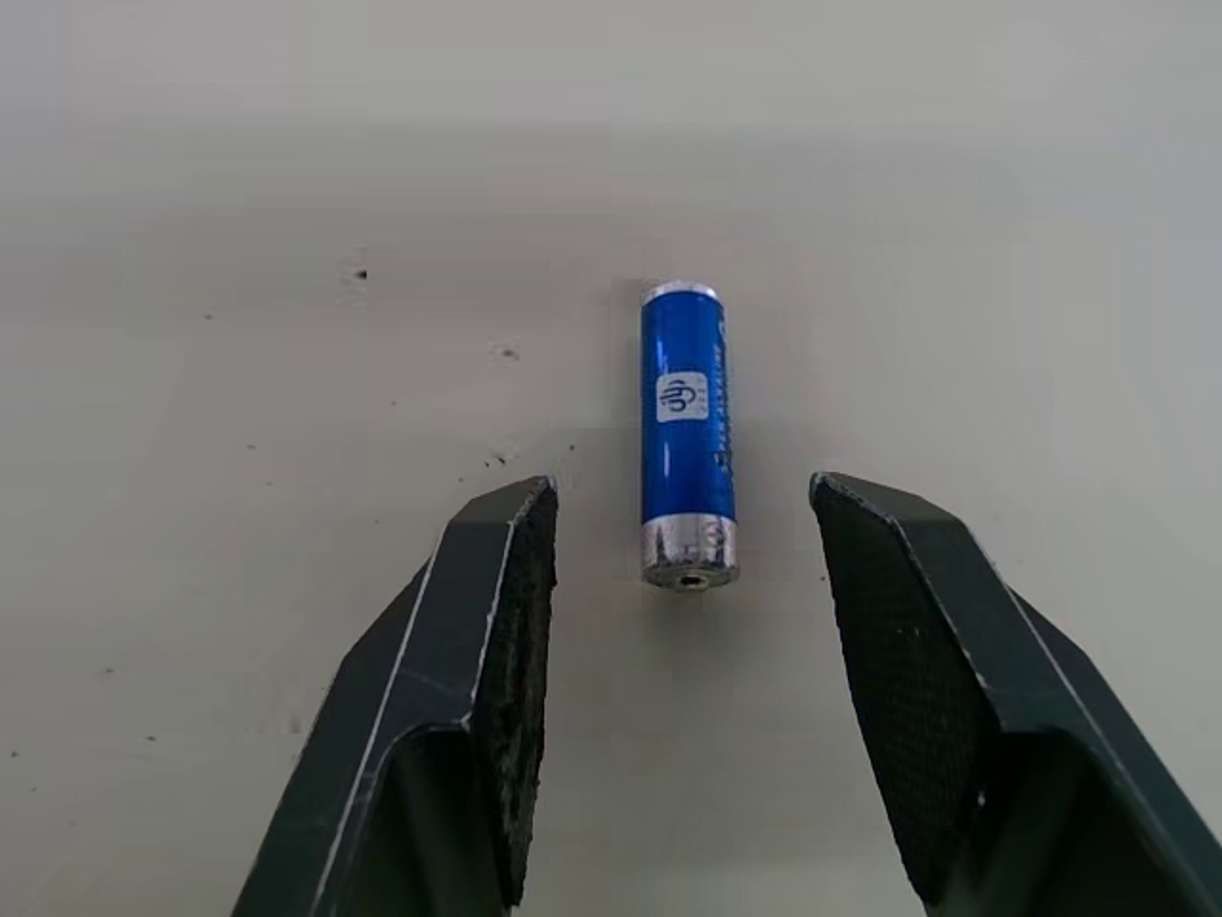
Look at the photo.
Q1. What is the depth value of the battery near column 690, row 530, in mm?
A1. Approximately 105 millimeters.

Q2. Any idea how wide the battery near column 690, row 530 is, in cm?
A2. About 1.3 centimeters across.

